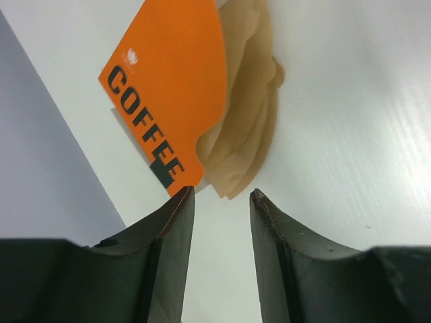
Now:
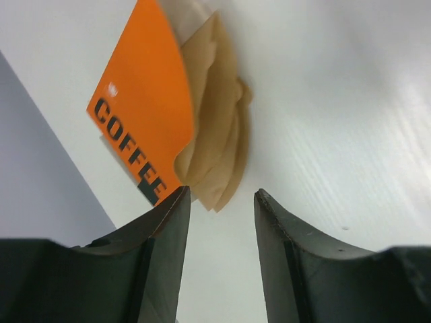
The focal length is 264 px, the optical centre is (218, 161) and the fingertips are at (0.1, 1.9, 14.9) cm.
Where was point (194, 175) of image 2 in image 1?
[214, 158]
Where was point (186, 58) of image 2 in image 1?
[223, 24]
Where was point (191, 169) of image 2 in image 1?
[214, 151]
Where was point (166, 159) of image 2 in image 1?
[186, 138]
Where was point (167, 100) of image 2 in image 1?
[196, 72]
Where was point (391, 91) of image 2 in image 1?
out of view
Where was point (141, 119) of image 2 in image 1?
[162, 92]
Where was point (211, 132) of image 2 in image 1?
[239, 112]
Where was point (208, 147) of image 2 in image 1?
[234, 127]
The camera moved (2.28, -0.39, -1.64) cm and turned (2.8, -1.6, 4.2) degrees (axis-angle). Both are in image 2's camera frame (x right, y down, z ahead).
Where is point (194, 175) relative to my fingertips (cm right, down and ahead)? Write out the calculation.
Match in image 1: (214, 158)
Lens distortion: small
With the camera's turn undone = (214, 158) rotated by (-2.8, 1.6, -4.2) degrees = (222, 171)
Disparity in x = 222 - 194 = 28 px
Pixels from centre = 222 - 218 = 4 px
Depth = (focal length * move right - pixels from centre * move ahead) / disparity = (264 * 2.28 - 4 * (-1.64)) / 28 = (601.92 - (-6.56)) / 28 = 608.48 / 28 = 21.7 cm
Right of the camera = (x - centre x) * depth / focal length = (194 - 218) * 21.7 / 264 = -2.0 cm
Down from the camera = (y - centre y) * depth / focal length = (175 - 161) * 21.7 / 264 = 1.2 cm
From the fingertips = (right, down, depth) - fingertips = (-2.0, 1.2, 21.7) - (0.1, 1.9, 14.9) = (-2.1, -0.7, 6.8) cm
Is that point where the fingertips would close? no
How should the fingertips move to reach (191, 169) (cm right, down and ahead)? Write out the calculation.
Match in image 1: (214, 151)
Lens distortion: small
With the camera's turn undone = (214, 151) rotated by (-2.8, 1.6, -4.2) degrees = (221, 164)
Disparity in x = 221 - 191 = 30 px
Pixels from centre = 221 - 218 = 3 px
Depth = (focal length * move right - pixels from centre * move ahead) / disparity = (264 * 2.28 - 3 * (-1.64)) / 30 = (601.92 - (-4.92)) / 30 = 606.84 / 30 = 20.2 cm
Right of the camera = (x - centre x) * depth / focal length = (191 - 218) * 20.2 / 264 = -2.1 cm
Down from the camera = (y - centre y) * depth / focal length = (169 - 161) * 20.2 / 264 = 0.6 cm
From the fingertips = (right, down, depth) - fingertips = (-2.1, 0.6, 20.2) - (0.1, 1.9, 14.9) = (-2.2, -1.3, 5.3) cm
Is that point where the fingertips would close? no
